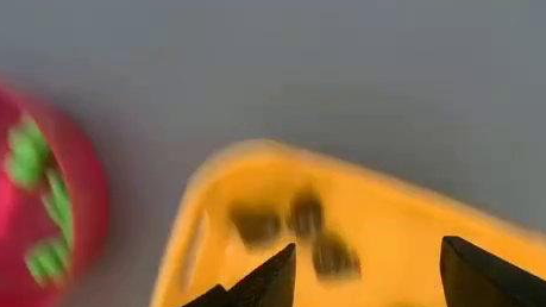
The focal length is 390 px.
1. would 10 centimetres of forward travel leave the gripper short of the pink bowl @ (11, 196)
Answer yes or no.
No.
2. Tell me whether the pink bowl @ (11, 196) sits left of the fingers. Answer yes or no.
Yes.
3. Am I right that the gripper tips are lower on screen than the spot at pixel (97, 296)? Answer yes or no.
No.
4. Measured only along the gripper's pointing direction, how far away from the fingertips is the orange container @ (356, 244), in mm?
78 millimetres.
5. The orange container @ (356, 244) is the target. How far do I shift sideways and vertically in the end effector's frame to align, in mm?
Right 6 millimetres; down 38 millimetres.
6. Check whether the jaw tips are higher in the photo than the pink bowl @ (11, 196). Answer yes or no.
No.
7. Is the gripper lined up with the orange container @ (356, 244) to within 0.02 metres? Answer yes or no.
No.
